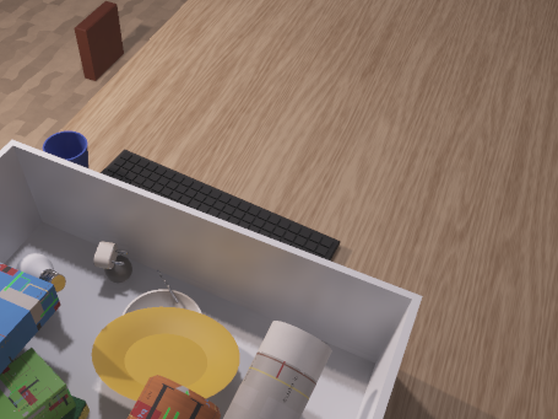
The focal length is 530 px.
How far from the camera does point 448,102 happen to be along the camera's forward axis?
118.7 cm

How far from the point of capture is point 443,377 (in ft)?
2.480

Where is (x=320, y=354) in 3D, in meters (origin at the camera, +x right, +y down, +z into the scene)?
(0.046, 0.161, 0.587)

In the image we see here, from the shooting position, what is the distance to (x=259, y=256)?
2.269 feet

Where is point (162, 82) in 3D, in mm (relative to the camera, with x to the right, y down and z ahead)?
(-251, -268, 1152)

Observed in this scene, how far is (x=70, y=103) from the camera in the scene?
2.023m

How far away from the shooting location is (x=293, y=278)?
2.280ft

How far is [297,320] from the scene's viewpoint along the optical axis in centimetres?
75.9

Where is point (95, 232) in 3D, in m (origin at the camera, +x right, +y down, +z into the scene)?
(-0.292, 0.036, 0.818)

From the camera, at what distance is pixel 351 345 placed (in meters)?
0.750

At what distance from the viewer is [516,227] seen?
3.164ft

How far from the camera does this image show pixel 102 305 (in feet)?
2.519

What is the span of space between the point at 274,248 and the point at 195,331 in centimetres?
17.1
